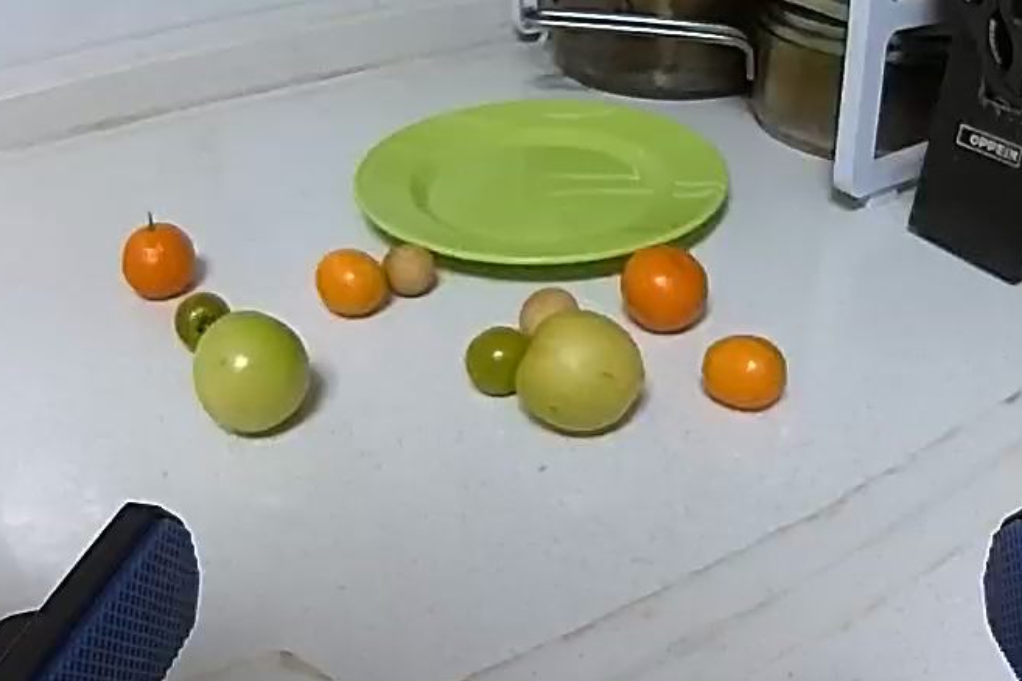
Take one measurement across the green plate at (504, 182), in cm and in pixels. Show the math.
True size ≈ 21.7 cm
Edge pixels: (355, 184), (727, 184)
Size in pixels = 727 - 355 = 372 px
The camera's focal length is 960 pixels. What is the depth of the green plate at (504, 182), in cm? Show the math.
Distance from the camera = focal length × true size / size in pixels = 960 × 21.7 / 372 = 56.0 cm
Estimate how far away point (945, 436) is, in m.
0.382
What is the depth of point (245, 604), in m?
0.299
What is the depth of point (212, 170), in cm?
60.8
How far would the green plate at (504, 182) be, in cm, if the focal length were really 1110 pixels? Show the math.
Distance from the camera = focal length × true size / size in pixels = 1110 × 21.7 / 372 = 64.8 cm
